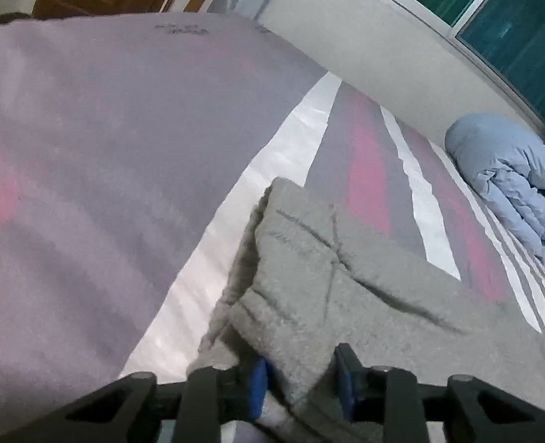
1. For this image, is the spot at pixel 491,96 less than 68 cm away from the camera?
No.
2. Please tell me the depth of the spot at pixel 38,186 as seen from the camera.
16.8 cm.
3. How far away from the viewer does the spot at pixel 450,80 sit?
150.7 cm.
